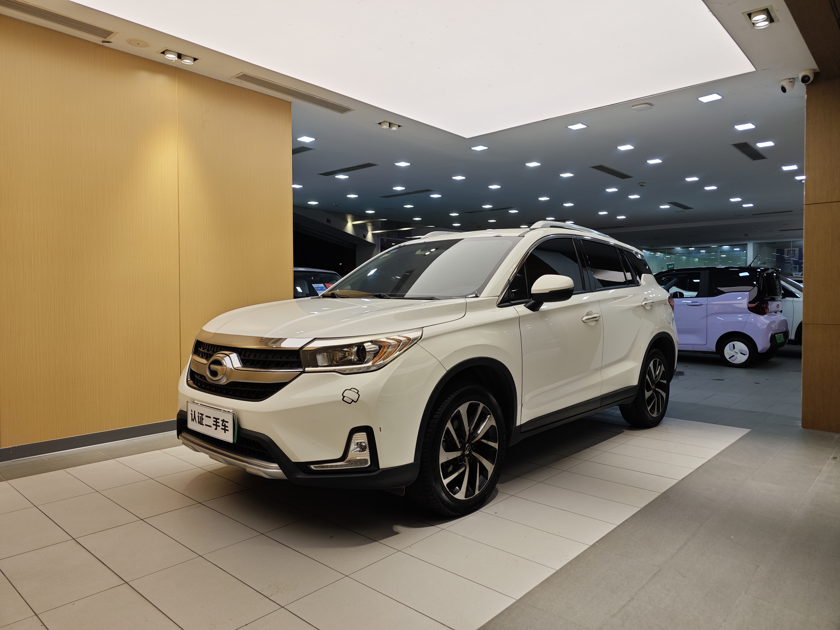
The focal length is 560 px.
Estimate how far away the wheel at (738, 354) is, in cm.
889.5
